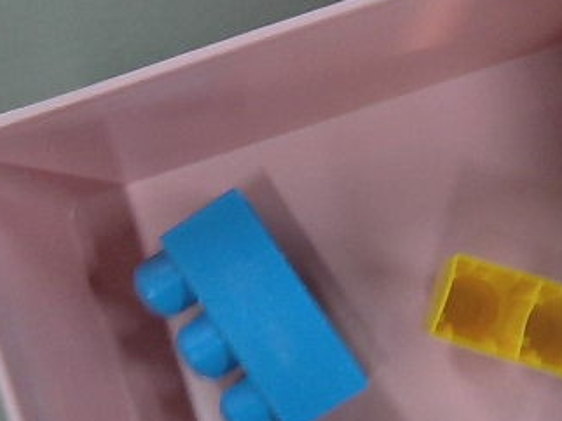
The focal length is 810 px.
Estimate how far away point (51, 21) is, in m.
0.365
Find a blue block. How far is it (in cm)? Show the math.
Position in the image: (260, 324)
Endpoints: (188, 363), (303, 284)
Size in pixels = √((303 − 188)² + (363 − 284)²) = 140 px
True size ≈ 5.7 cm
Distance = focal length × true size ÷ size in pixels = 810 × 5.7 ÷ 140 = 33.0 cm
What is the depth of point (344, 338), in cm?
35.0
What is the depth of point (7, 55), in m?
0.365
